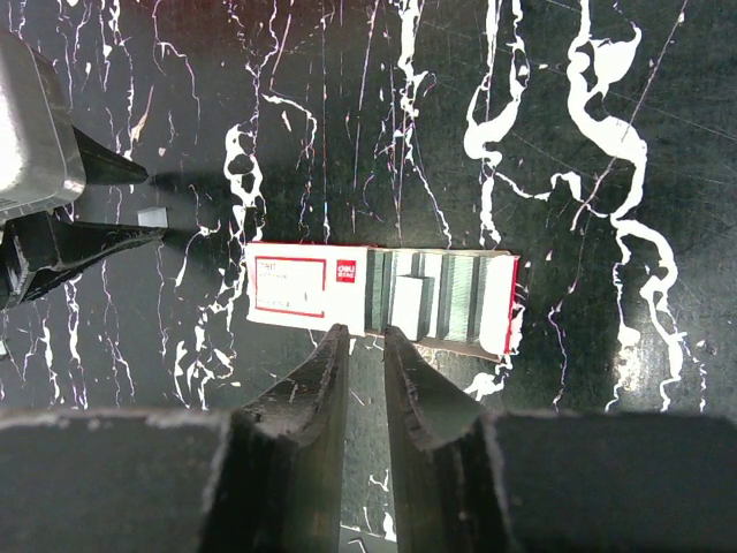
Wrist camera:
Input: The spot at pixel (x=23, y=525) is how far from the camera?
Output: From the lens, the spot at pixel (x=23, y=525) is about 2.9 centimetres away.
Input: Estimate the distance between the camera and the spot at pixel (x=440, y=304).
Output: The distance from the camera to the spot at pixel (x=440, y=304) is 19.0 centimetres.
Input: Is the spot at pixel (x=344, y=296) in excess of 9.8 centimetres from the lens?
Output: Yes
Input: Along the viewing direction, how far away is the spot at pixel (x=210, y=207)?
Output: The estimated depth of the spot at pixel (x=210, y=207) from the camera is 24.8 centimetres.
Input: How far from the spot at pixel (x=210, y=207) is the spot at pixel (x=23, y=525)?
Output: distance from the spot at pixel (x=23, y=525) to the spot at pixel (x=210, y=207) is roughly 23.6 centimetres
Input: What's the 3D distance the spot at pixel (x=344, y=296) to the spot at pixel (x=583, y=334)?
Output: The spot at pixel (x=344, y=296) and the spot at pixel (x=583, y=334) are 9.7 centimetres apart.
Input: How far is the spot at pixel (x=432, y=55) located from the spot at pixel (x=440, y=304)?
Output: The straight-line distance between the spot at pixel (x=432, y=55) and the spot at pixel (x=440, y=304) is 10.4 centimetres.
